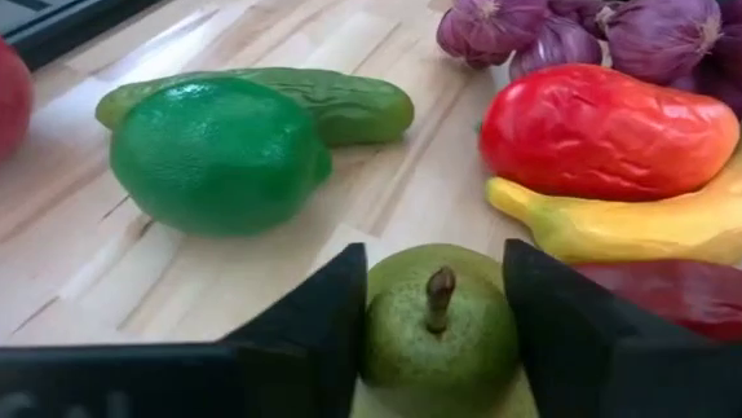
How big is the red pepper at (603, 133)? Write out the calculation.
Physical span ≈ 11.4 cm
Edge pixels: (484, 121), (733, 146)
Span in the image = sqrt((733 - 484)^2 + (146 - 121)^2) = 250 px
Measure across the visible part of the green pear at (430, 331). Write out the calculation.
Physical span ≈ 3.2 cm
Edge pixels: (366, 331), (515, 331)
Span in the image = 515 - 366 = 149 px
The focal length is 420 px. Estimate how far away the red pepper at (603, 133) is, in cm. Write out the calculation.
Distance from the camera = focal length * physical span / span in the image = 420 * 11.4 / 250 = 19.2 cm
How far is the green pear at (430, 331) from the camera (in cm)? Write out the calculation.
Distance from the camera = focal length * physical span / span in the image = 420 * 3.2 / 149 = 9.0 cm
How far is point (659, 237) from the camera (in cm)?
16.8
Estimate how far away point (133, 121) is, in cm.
15.6
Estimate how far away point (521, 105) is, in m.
0.194
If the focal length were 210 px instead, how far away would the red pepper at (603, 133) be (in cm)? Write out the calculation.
Distance from the camera = focal length * physical span / span in the image = 210 * 11.4 / 250 = 9.6 cm
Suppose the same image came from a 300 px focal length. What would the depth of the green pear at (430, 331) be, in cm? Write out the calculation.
Distance from the camera = focal length * physical span / span in the image = 300 * 3.2 / 149 = 6.4 cm
